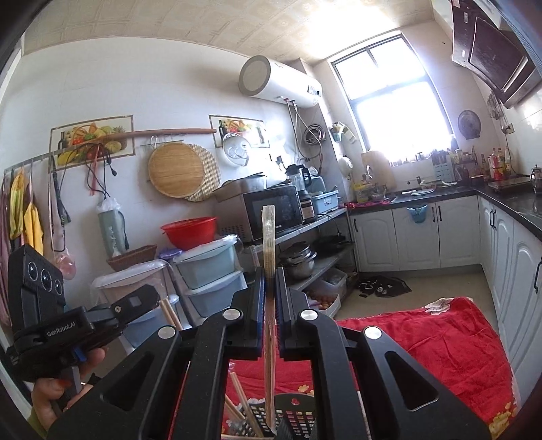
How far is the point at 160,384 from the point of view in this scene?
4.1cm

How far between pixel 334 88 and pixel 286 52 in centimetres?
76.5

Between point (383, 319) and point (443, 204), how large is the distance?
4.446ft

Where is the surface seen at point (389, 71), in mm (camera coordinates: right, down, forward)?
(1435, -1805, 1675)

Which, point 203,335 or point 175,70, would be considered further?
point 175,70

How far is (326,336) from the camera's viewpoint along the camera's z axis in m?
0.066

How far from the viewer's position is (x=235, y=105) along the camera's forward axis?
1.598m

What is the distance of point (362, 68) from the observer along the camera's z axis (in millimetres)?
1897

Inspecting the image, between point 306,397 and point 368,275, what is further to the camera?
point 368,275

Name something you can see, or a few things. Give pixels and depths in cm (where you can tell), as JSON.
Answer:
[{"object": "black slotted utensil basket", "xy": [291, 414]}, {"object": "red floral cloth", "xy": [423, 342], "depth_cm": 32.0}]

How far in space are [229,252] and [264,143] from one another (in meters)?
1.155

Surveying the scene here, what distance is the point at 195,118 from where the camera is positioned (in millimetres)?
1322

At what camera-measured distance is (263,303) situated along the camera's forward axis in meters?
0.090

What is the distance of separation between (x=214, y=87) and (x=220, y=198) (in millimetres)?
1024

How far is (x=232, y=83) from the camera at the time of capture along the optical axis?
1.600 m

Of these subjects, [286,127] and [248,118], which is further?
[286,127]

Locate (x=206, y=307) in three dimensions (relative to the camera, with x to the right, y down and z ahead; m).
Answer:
(-0.300, 0.406, 0.903)

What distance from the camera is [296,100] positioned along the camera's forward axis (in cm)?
182.5
